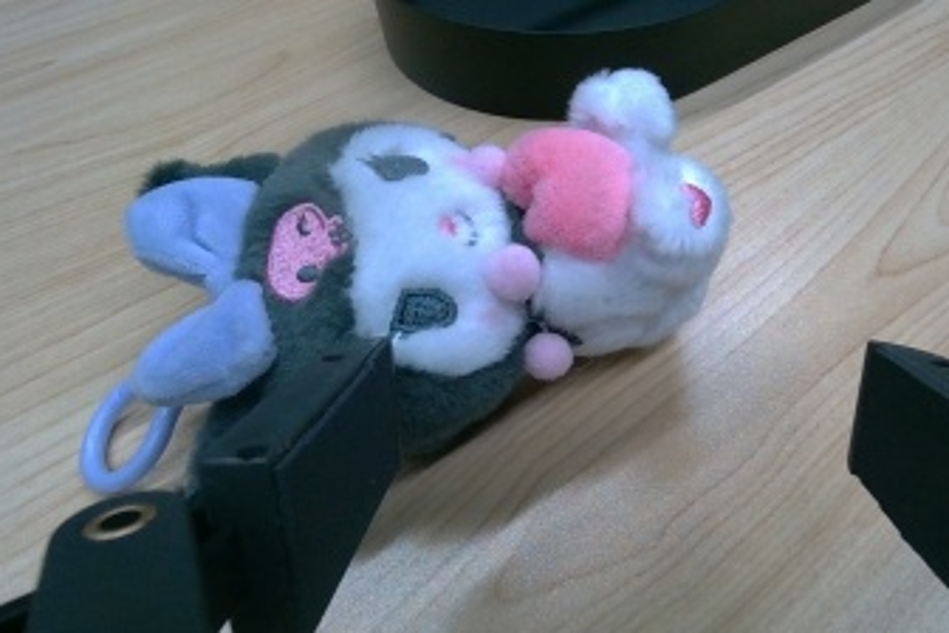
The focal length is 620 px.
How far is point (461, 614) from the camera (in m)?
0.118
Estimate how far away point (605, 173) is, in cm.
11.5
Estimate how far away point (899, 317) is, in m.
0.157
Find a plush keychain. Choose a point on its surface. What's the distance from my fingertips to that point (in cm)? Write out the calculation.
Where the fingertips would meet: pixel (620, 380), depth ≈ 11.4 cm
Plush keychain: pixel (521, 258), depth ≈ 11.2 cm
Forward = object depth − fingertip depth = 11.2 − 11.4 = -0.2 cm
Right of the fingertips ≈ -1.8 cm
Down from the fingertips ≈ -2.2 cm
Straight-line distance = √(forward² + right² + down²) = √((-0.2)² + (-1.8)² + (-2.2)²) = 2.8 cm
